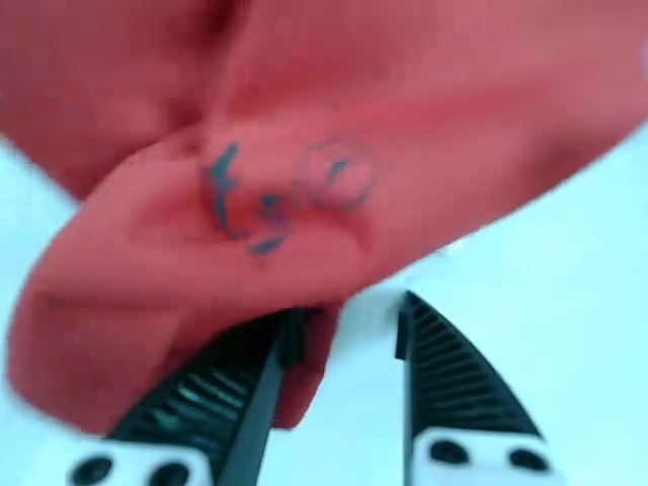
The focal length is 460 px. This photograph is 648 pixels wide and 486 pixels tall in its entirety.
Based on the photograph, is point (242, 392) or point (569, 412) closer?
point (242, 392)

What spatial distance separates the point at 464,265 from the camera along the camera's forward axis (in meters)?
0.128

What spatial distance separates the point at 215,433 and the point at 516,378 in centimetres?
10.2

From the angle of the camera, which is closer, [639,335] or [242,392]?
[242,392]

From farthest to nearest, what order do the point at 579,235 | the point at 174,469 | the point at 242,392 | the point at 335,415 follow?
1. the point at 335,415
2. the point at 579,235
3. the point at 242,392
4. the point at 174,469

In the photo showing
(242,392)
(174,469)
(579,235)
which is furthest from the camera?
(579,235)

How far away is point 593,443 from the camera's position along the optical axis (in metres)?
0.155

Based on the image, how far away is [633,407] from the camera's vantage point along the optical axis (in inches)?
5.84

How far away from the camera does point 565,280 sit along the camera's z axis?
0.130 meters

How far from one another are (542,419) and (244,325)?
106mm

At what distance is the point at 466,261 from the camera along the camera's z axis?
0.128 m

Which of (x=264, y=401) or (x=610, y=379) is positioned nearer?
(x=264, y=401)

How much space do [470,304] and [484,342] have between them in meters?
0.015

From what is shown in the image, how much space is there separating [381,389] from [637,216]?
88 mm

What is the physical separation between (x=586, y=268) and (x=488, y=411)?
6.5cm

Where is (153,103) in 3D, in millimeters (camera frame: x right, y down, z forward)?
(-40, -32, 107)

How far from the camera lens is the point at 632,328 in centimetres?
13.6

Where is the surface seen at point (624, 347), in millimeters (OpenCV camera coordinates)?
(91, 32, 139)

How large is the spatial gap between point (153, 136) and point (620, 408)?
163 mm

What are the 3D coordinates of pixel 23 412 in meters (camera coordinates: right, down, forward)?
(-0.095, 0.054, 0.145)

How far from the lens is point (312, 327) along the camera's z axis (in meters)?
0.129

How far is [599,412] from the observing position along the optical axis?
0.493ft

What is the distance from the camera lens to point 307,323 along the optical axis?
0.129 m
